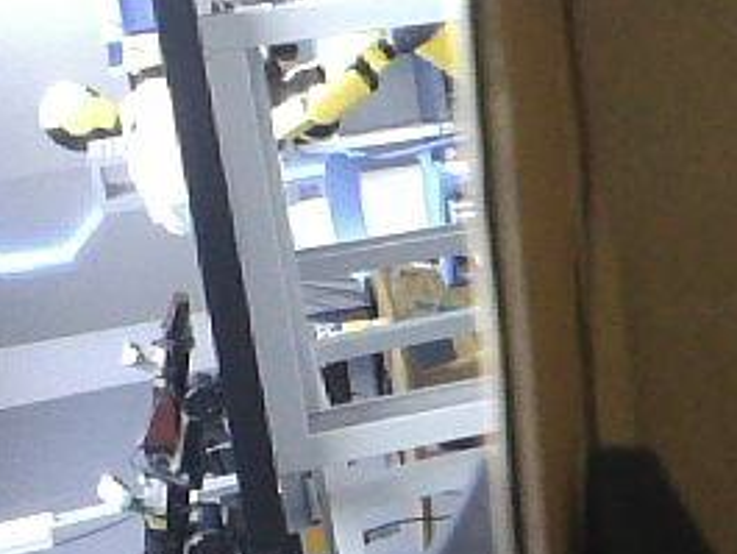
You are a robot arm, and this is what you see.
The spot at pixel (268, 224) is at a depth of 131.7 cm.
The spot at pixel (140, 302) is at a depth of 547.6 cm.
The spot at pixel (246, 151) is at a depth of 128.8 cm.
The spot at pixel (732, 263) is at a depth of 14.6 cm.
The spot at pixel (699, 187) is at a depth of 14.4 cm.
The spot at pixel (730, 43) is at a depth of 14.1 cm.
